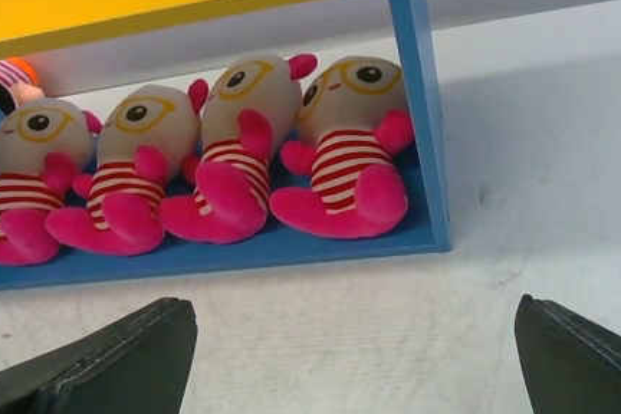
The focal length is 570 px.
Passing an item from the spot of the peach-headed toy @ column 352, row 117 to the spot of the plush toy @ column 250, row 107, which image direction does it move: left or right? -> left
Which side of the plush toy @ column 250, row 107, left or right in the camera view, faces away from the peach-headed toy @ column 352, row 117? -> left
